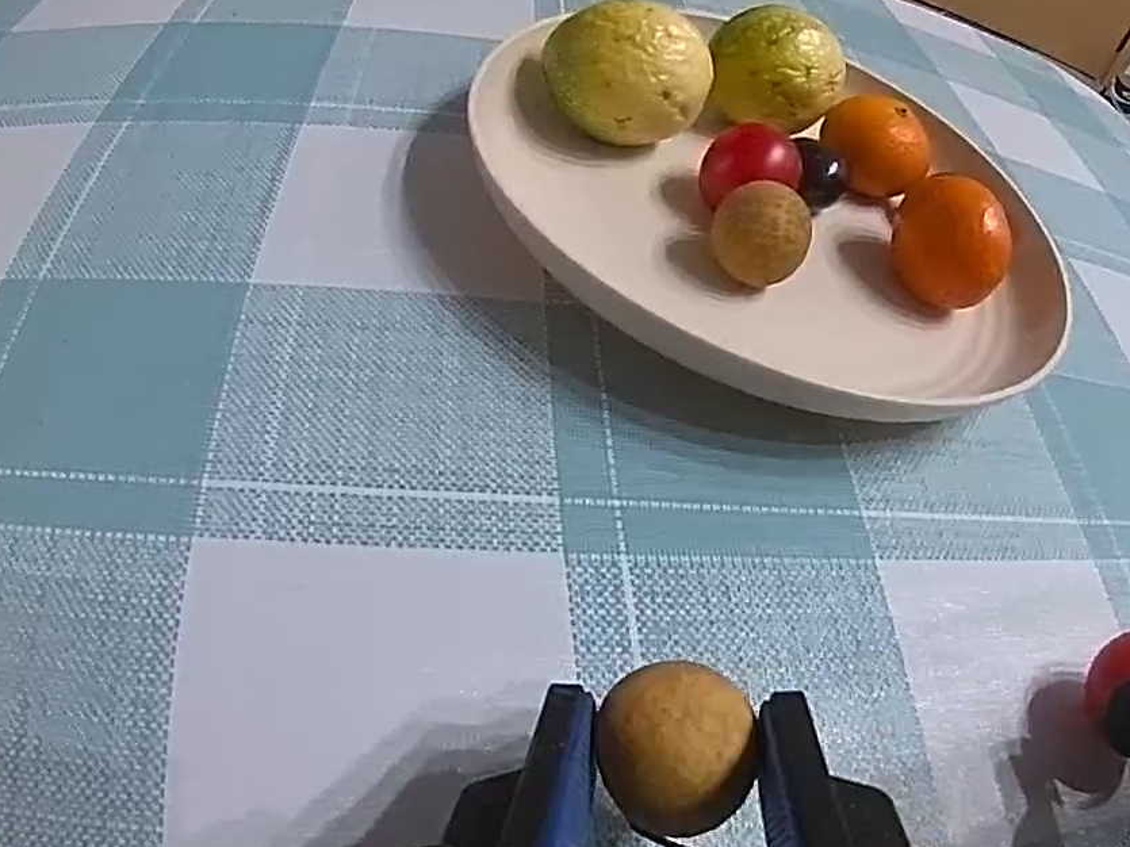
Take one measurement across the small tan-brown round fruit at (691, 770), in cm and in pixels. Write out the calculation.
True size ≈ 2.6 cm
Endpoints: (635, 670), (722, 825)
Size in pixels = √((722 − 635)² + (825 − 670)²) = 178 px
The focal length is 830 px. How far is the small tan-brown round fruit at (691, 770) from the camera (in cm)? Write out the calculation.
Depth = focal length × true size / size in pixels = 830 × 2.6 / 178 = 12.1 cm
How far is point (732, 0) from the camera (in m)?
0.373
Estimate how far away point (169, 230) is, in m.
0.184
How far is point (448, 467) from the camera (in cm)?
17.2
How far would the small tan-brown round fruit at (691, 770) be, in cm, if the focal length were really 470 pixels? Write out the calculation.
Depth = focal length × true size / size in pixels = 470 × 2.6 / 178 = 6.9 cm
